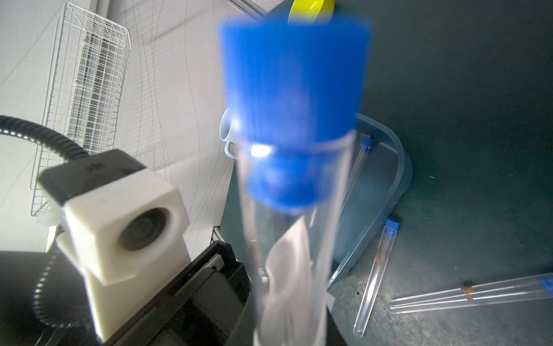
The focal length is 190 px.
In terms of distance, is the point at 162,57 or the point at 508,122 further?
the point at 162,57

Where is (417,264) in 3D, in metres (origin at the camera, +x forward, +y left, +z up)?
(0.229, -0.160, -0.105)

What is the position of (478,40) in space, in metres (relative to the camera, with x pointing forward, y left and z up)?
(0.221, -0.225, 0.138)

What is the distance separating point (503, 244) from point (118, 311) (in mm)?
299

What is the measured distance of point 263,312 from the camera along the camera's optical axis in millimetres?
71

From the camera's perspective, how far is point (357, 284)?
0.278 meters

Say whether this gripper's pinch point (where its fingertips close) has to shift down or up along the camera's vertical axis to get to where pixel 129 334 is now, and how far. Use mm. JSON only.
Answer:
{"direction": "down", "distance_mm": 18}

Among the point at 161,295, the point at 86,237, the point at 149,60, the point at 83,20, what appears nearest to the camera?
the point at 86,237

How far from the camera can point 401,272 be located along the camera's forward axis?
0.240m

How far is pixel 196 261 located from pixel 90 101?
0.565 metres

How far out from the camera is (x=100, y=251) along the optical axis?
0.064 m

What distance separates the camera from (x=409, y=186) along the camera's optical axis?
9.79 inches

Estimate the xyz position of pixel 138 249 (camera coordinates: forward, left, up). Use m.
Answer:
(0.075, 0.056, -0.029)

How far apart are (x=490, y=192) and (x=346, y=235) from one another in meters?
0.171

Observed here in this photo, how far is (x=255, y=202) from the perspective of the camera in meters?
0.074

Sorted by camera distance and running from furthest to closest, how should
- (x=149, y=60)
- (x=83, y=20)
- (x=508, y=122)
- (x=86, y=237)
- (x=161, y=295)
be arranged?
(x=149, y=60)
(x=83, y=20)
(x=508, y=122)
(x=161, y=295)
(x=86, y=237)

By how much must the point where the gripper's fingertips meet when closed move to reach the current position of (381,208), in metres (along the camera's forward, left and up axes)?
(0.117, -0.103, 0.011)

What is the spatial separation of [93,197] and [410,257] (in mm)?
293

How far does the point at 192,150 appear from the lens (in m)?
0.621

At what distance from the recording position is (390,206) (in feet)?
0.777

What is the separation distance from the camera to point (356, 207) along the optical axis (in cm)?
29.8

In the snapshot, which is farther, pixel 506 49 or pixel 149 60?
pixel 149 60

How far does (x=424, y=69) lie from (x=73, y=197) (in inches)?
13.88

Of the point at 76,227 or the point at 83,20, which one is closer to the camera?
the point at 76,227

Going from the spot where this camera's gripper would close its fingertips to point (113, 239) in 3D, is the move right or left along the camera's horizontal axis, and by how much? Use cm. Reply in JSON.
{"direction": "left", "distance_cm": 6.3}

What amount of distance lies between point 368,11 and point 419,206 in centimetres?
32.3

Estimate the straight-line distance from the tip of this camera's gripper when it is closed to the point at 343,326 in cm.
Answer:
26.3
